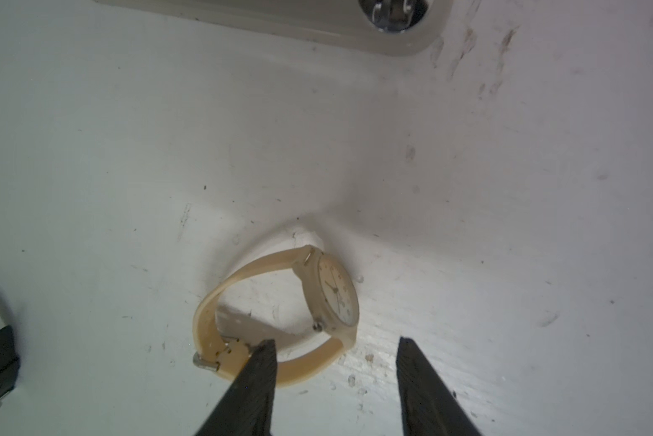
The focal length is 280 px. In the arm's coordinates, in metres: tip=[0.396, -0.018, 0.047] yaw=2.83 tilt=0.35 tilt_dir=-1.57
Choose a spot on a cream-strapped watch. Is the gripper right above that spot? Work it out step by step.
Cream-strapped watch: at (330, 293)
Spot straight below the gripper: (340, 338)
Error right in the image ~ -0.005 m
Error up in the image ~ 0.014 m
Image right, in the arm's axes = (cos(yaw), sin(yaw)) = (cos(2.83), sin(2.83)) = (-0.952, 0.307)
Image up, in the arm's axes = (-sin(yaw), cos(yaw)) = (-0.307, -0.952)
Move = error right * image right + error up * image up = -0.005 * (-0.952, 0.307) + 0.014 * (-0.307, -0.952) = (0.000, -0.015) m
Goal = tip + move = (0.396, -0.018) + (0.000, -0.015) = (0.396, -0.033) m
Distance to move = sqrt(0.000**2 + (-0.015)**2) = 0.015 m
Lined up (within 0.02 m)? 0.015 < 0.02, so yes
